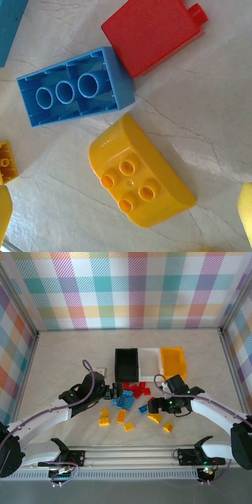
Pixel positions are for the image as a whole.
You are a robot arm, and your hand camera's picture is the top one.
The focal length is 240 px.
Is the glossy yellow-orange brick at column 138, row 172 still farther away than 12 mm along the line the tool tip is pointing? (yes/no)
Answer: Yes
